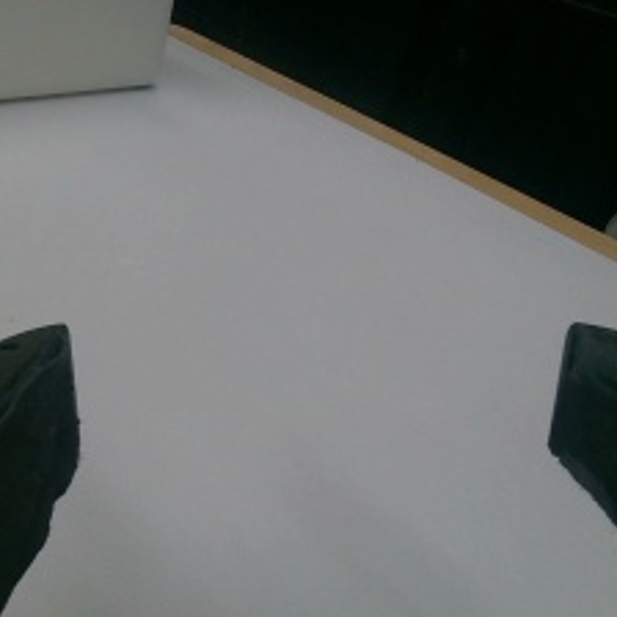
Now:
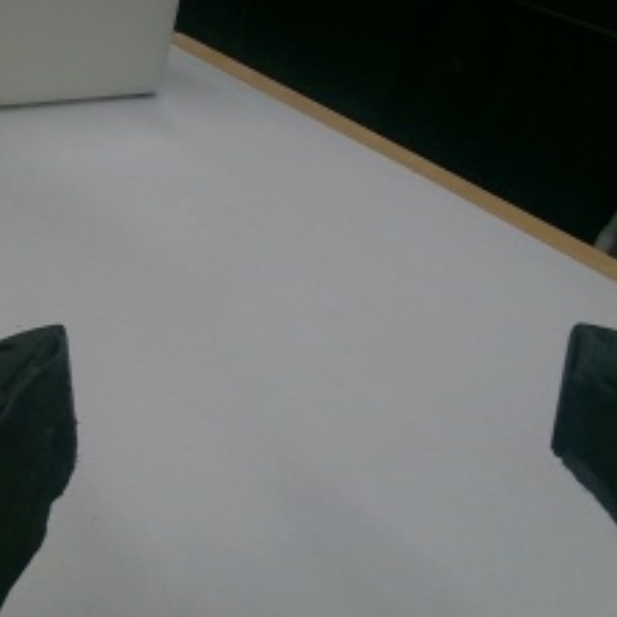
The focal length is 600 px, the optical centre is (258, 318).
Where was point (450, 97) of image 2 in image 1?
[455, 86]
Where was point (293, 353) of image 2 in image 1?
[296, 345]
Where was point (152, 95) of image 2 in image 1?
[151, 86]
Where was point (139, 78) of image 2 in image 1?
[137, 70]
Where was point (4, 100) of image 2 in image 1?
[0, 94]
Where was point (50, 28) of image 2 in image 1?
[46, 20]
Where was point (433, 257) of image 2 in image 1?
[439, 246]
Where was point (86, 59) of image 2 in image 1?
[83, 51]
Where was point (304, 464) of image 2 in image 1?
[308, 457]
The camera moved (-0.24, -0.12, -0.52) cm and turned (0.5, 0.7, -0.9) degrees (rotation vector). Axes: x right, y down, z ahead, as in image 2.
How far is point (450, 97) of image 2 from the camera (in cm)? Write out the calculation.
In image 1: (455, 86)
Lens distortion: small
Without the rotation = (455, 86) rotated by (-0.5, -0.7, 0.9) degrees = (450, 96)
Disparity in y = 96 − 97 = -1 px, too small to triangulate
Estimated depth ≈ 152.7 cm
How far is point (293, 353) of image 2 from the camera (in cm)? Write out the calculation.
In image 1: (296, 345)
Lens distortion: small
Without the rotation = (296, 345) rotated by (-0.5, -0.7, 0.9) degrees = (288, 351)
Disparity in x = 288 − 293 = -5 px, too small to triangulate
Estimated depth ≈ 25.7 cm
